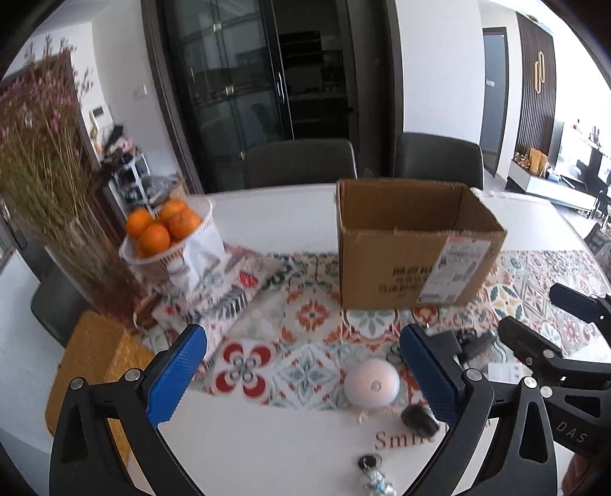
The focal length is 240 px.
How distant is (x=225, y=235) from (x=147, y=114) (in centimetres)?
153.2

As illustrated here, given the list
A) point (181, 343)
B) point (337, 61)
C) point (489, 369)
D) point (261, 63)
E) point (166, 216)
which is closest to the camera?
point (181, 343)

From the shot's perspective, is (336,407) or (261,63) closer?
(336,407)

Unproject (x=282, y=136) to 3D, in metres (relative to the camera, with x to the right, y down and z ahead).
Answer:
(-0.141, -0.843, 1.441)

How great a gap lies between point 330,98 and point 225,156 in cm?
92.7

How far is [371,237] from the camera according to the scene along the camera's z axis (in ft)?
0.841

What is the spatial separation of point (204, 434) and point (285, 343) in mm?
191

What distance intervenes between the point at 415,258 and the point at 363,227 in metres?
0.162

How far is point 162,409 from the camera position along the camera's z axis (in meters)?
0.060

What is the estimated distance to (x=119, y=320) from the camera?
36.5 cm

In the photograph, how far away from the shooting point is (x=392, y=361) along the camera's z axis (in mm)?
291

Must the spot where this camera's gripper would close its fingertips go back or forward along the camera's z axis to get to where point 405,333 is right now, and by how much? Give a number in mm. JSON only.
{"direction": "back", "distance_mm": 27}

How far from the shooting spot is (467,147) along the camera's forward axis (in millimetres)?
673

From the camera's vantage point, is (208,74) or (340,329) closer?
(340,329)

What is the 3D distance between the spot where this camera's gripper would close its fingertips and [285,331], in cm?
23.9

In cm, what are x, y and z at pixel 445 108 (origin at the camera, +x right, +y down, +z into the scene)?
(90.0, -95.4, 104.8)

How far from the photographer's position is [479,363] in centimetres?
25.6

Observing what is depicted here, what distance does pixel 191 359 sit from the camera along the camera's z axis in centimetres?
9.1

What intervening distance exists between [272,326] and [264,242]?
217 mm

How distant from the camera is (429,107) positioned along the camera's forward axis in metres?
1.070

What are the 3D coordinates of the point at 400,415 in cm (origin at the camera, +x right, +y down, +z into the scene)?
(12.6, 20.2, 23.6)

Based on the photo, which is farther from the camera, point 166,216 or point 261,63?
point 261,63

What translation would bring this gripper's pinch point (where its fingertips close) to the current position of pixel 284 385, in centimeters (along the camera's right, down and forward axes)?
(-2.5, 13.9, 16.2)

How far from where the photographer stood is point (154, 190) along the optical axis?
4.835 feet

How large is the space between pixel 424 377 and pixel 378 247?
0.199 m

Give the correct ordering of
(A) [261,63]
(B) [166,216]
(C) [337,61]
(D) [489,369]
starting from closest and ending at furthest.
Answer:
(D) [489,369], (B) [166,216], (A) [261,63], (C) [337,61]

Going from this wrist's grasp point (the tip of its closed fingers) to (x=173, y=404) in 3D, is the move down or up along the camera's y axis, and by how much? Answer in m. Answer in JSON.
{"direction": "down", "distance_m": 0.022}
